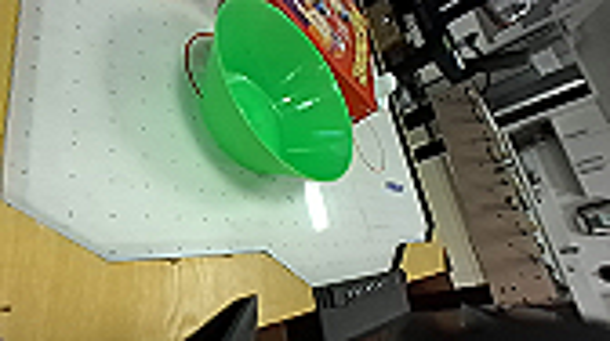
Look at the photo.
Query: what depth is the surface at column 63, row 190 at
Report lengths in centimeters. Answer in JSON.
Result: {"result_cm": 21.7}
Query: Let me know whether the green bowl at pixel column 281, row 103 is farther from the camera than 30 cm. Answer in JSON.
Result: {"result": true}
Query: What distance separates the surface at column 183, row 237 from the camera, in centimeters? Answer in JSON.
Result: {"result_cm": 27.2}
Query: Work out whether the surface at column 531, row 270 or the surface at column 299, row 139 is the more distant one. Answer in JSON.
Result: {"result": "surface at column 531, row 270"}
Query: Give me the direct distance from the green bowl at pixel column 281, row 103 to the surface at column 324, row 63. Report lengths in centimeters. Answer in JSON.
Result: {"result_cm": 7.6}
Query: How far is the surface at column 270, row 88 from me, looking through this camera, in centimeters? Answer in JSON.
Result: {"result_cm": 42.9}
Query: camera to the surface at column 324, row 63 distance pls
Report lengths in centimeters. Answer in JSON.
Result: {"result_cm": 42.2}
